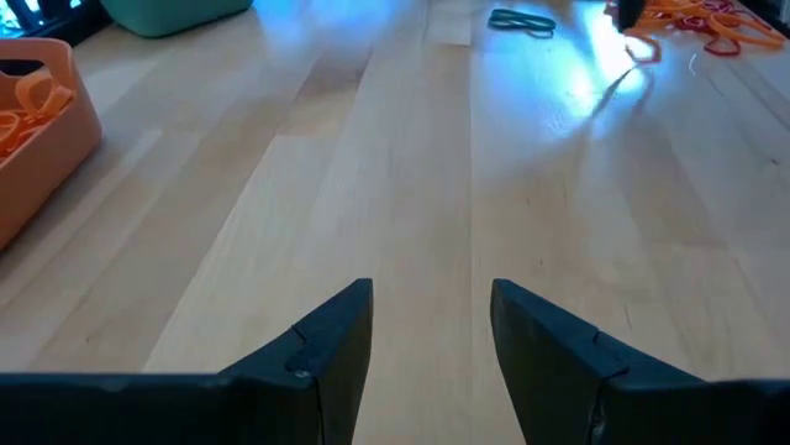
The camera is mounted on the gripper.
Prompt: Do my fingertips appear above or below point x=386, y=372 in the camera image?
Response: Above

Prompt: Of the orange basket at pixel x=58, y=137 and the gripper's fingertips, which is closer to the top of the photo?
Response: The orange basket at pixel x=58, y=137

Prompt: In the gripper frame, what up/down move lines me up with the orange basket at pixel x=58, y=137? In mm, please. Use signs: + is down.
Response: -26

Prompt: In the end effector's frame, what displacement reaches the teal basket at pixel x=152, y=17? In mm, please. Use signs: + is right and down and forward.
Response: -240, -112, 314

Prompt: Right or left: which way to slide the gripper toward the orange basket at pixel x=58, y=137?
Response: left

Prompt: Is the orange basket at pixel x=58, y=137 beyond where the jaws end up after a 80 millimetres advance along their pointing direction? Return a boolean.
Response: True

